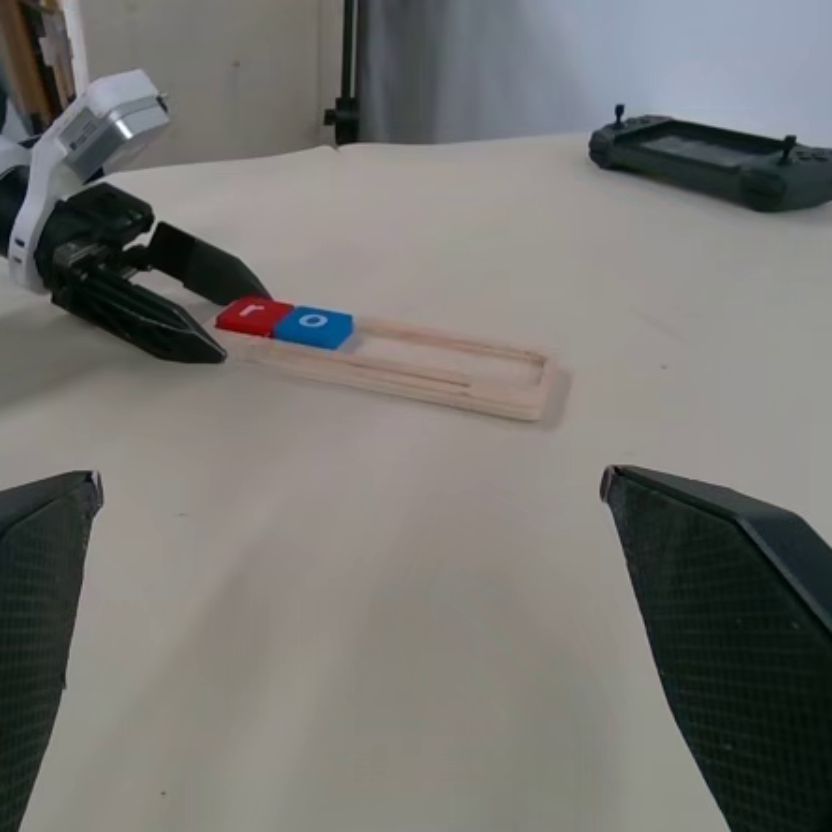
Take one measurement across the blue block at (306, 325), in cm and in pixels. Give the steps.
Physical span ≈ 3.5 cm
Edge pixels: (282, 321), (350, 334)
Span in the image = √((350 − 282)² + (334 − 321)²) = 69 px
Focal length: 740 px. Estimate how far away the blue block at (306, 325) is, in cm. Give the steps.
Distance from the camera = focal length × physical span / span in the image = 740 × 3.5 / 69 = 37.5 cm
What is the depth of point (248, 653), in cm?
21.1
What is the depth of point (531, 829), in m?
0.16
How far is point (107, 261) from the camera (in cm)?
37.3
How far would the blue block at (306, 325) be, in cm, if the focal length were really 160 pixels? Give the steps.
Distance from the camera = focal length × physical span / span in the image = 160 × 3.5 / 69 = 8.1 cm
